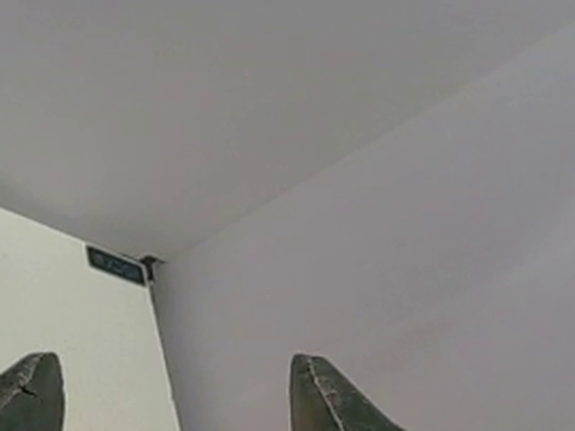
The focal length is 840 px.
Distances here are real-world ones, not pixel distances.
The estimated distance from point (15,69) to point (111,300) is 337 millimetres.
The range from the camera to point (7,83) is 824 millimetres.
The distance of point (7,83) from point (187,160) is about 252 millimetres.
